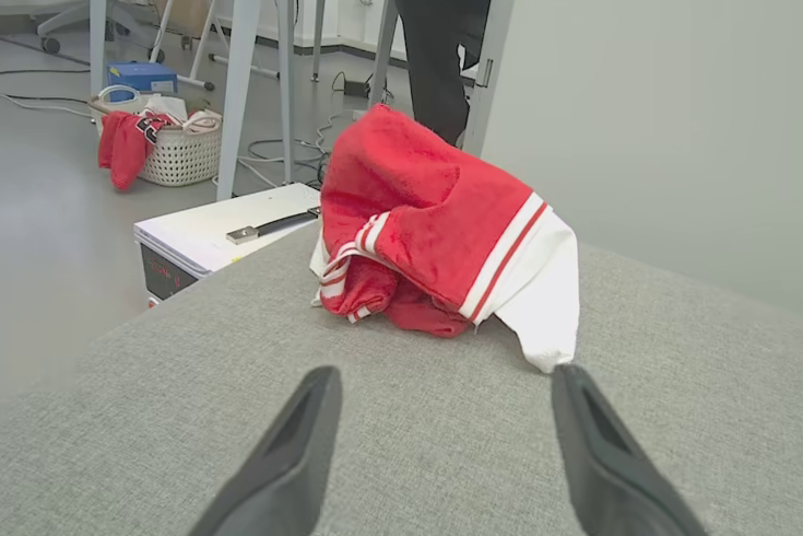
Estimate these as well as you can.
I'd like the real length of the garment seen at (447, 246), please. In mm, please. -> It's about 176 mm long.
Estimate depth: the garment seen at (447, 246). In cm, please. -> It's 30 cm away.
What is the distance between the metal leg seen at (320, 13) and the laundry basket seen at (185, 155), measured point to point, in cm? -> Looks like 149 cm.
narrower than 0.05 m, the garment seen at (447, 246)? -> Nope.
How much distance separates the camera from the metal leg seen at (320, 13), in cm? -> Looks like 232 cm.
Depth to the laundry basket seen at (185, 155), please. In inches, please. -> 49 in, roughly.
